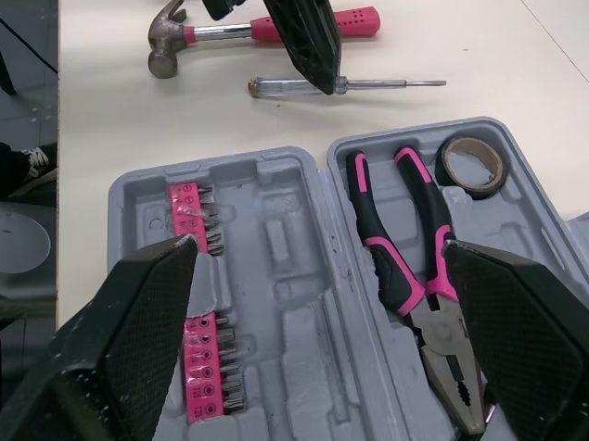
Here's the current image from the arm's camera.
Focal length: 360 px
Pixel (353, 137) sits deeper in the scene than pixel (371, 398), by 2.4 in.
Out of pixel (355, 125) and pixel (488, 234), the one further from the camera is pixel (355, 125).
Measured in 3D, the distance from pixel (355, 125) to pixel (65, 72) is 8.6 in.
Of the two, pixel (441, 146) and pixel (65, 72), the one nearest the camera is pixel (441, 146).
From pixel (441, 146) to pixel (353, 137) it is 2.2 in.
